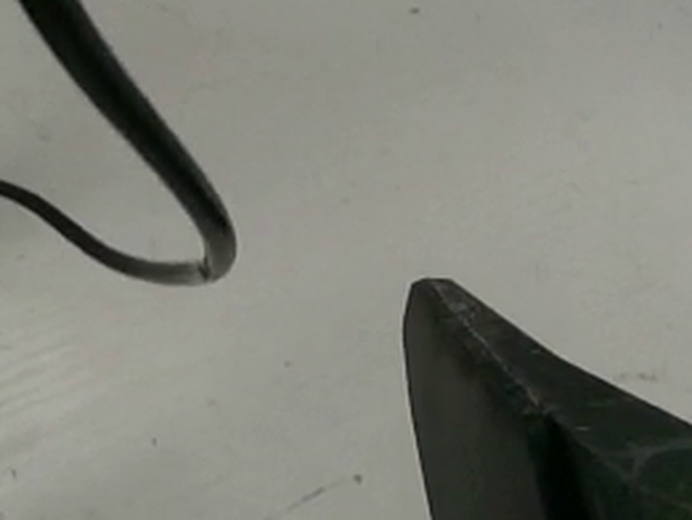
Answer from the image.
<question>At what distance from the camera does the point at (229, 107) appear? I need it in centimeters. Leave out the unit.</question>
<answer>33.3</answer>
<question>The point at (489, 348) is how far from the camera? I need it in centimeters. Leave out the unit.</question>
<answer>11.4</answer>
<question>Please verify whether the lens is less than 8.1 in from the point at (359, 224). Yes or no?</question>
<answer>No.</answer>
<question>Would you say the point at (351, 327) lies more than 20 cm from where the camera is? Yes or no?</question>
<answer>Yes.</answer>
